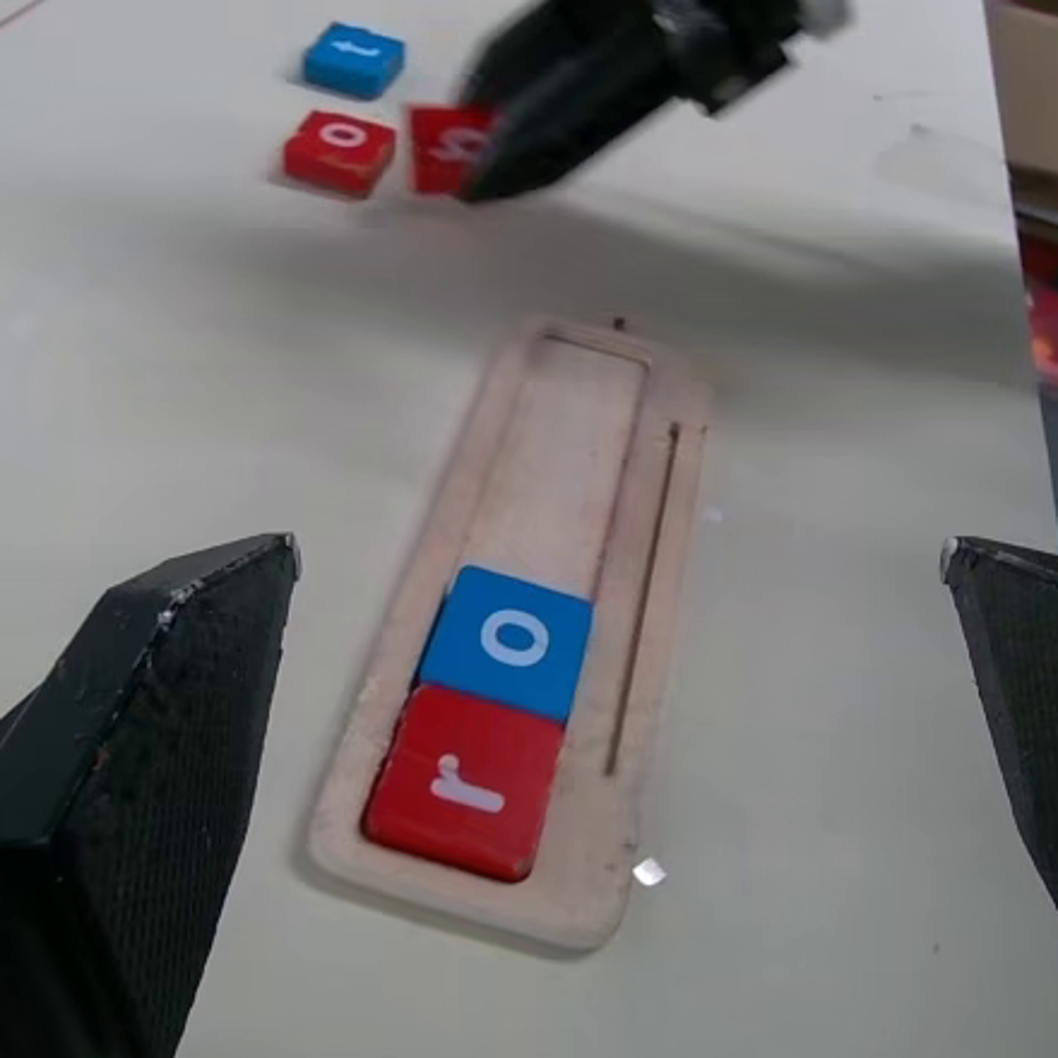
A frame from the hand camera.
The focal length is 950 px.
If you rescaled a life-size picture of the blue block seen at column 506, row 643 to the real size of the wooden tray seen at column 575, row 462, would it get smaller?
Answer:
no
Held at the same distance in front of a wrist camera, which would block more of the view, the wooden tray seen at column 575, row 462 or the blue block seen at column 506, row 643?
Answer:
the wooden tray
